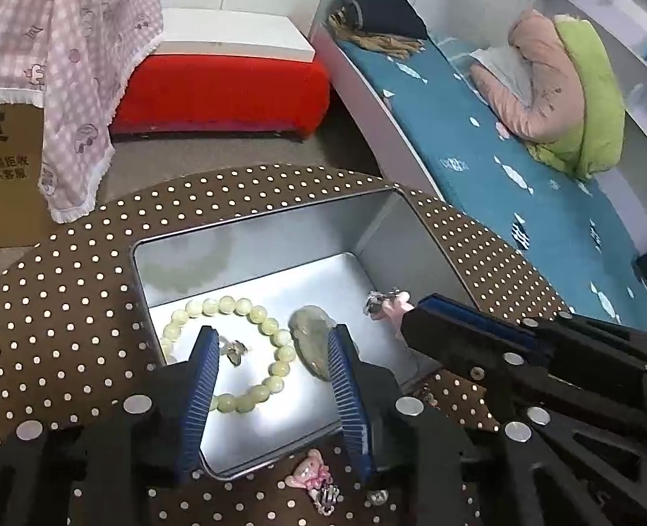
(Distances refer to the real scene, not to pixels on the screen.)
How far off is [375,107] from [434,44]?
796 millimetres

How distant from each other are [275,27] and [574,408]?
4.558ft

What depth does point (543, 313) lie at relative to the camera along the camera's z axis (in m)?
0.301

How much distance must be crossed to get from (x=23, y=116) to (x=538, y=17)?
1.735 metres

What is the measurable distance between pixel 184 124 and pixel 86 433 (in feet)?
4.070

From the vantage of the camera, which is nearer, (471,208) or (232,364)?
(232,364)

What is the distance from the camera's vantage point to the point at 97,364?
15.9cm

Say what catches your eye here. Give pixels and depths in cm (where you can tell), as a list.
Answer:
- red bench [221, 87]: 105.1 cm
- pink charm [311, 471]: 16.6 cm
- bed [485, 153]: 104.5 cm
- greenish stone pendant [314, 333]: 20.4 cm
- pale green bead bracelet [239, 306]
- silver tin box [401, 213]: 20.4 cm

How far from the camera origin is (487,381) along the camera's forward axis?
0.115 meters

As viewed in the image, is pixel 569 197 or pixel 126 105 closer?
pixel 126 105

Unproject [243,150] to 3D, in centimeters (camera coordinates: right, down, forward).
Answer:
(-28.5, -40.5, 127.7)

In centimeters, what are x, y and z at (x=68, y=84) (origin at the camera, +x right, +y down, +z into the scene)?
(-38.7, -27.6, 42.3)

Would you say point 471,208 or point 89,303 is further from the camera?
point 471,208

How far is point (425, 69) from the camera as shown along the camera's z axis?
49.17 inches

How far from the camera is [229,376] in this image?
0.590 feet

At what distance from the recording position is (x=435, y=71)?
127.4 cm

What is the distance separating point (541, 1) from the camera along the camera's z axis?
1.366 metres

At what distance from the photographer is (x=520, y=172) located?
3.564 feet
